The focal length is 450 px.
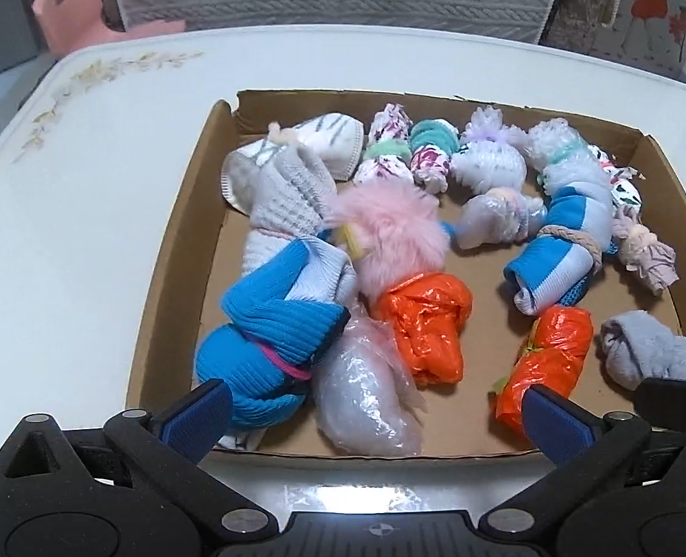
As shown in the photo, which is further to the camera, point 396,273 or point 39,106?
point 39,106

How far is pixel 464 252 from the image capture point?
26.4cm

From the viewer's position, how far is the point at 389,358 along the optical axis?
0.625 ft

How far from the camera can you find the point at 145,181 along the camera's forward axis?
0.308 metres

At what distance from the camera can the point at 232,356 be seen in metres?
0.167

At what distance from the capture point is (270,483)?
19.8cm

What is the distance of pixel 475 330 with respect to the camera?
23.6 centimetres

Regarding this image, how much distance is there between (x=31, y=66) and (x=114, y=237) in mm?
1766

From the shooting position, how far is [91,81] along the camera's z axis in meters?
0.396

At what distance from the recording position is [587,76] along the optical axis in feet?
1.316

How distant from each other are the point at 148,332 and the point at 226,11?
1.046 meters

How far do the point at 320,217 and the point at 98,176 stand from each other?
0.209 m

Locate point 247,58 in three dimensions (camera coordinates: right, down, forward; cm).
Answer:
(-9.7, -21.5, 39.9)

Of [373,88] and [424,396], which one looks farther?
[373,88]

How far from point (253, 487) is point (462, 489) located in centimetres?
10.0

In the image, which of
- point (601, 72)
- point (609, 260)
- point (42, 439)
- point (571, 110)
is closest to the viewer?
point (42, 439)

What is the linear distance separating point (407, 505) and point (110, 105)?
411 millimetres

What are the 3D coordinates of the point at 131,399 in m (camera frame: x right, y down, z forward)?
(-0.089, 0.049, 0.168)

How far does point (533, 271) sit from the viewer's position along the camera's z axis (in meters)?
0.216

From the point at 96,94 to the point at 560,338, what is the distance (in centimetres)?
45.7

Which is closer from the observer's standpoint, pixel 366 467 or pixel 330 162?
pixel 366 467

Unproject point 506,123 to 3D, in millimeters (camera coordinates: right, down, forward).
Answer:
(113, -110, 291)

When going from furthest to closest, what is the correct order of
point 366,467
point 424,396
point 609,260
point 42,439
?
point 609,260, point 424,396, point 366,467, point 42,439
